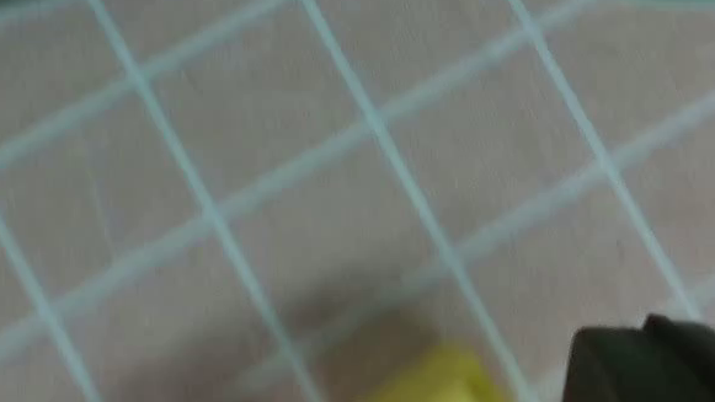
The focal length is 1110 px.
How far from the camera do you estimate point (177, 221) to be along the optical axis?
291 millimetres

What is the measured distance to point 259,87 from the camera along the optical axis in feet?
0.972

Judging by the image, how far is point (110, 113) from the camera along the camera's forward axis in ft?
0.945

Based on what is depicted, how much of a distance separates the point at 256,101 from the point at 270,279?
0.048 metres

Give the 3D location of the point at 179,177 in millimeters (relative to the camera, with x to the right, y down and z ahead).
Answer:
(-47, -6, 292)

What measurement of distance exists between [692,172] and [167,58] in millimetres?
146

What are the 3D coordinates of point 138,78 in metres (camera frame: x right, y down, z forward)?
(-0.058, -0.033, 0.290)

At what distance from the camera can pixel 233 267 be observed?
0.964 ft

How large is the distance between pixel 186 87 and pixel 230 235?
0.135ft

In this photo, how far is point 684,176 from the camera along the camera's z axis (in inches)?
12.54

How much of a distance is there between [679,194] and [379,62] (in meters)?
0.089

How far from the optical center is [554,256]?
31.1 cm

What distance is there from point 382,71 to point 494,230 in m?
0.052

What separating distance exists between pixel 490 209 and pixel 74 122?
11.4 centimetres

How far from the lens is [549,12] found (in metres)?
0.313

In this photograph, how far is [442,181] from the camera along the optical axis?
0.305m

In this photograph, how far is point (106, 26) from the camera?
28.8 centimetres

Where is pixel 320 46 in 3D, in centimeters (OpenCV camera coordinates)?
(-1.0, -4.2, 30.0)
